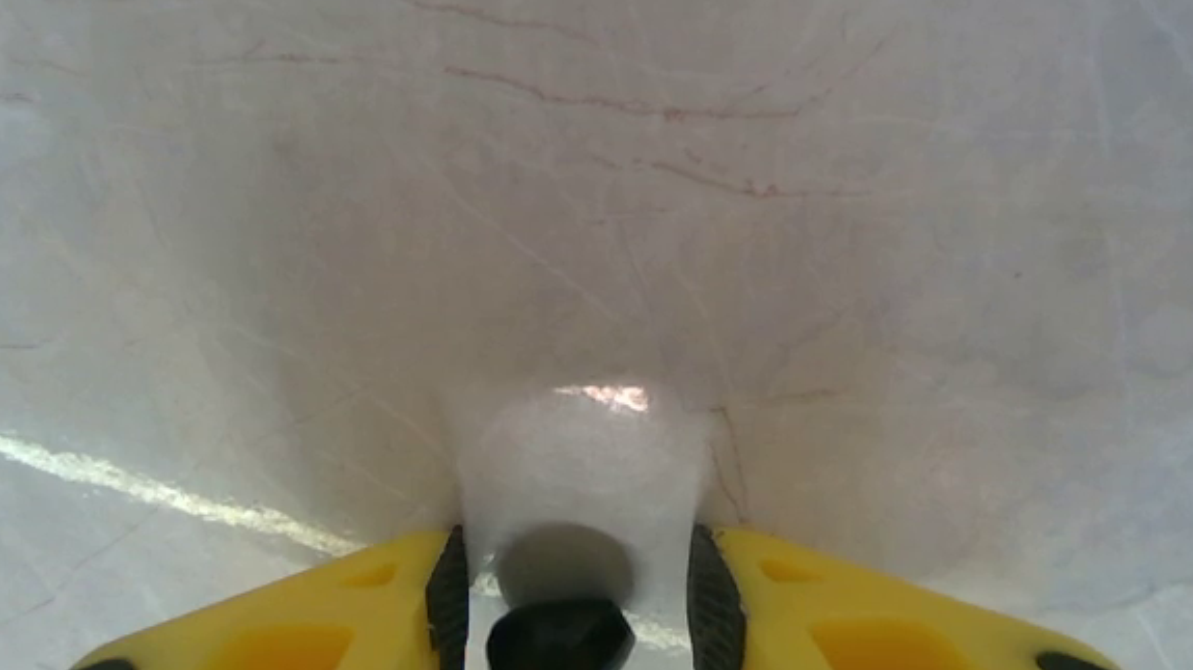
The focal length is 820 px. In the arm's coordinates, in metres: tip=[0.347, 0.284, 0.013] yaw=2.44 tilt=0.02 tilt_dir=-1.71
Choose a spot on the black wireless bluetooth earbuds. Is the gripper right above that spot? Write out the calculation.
Black wireless bluetooth earbuds: at (559, 666)
Where the gripper would land: (575, 571)
Gap right in the picture ≈ -0.002 m
Gap up in the picture ≈ -0.006 m
Picture right, in the arm's axes = (cos(yaw), sin(yaw)) = (cos(2.44), sin(2.44)) = (-0.764, 0.645)
Picture up, in the arm's axes = (-sin(yaw), cos(yaw)) = (-0.645, -0.764)
Move = gap right × picture right + gap up × picture up = -0.002 × (-0.764, 0.645) + (-0.006) × (-0.645, -0.764) = (0.005, 0.003) m
Target = tip + move = (0.347, 0.284) + (0.005, 0.003) = (0.352, 0.287) m
Length of the move = √(0.005² + 0.003²) = 0.006 m
Lined up (within 0.02 m)? 0.006 < 0.02, so yes
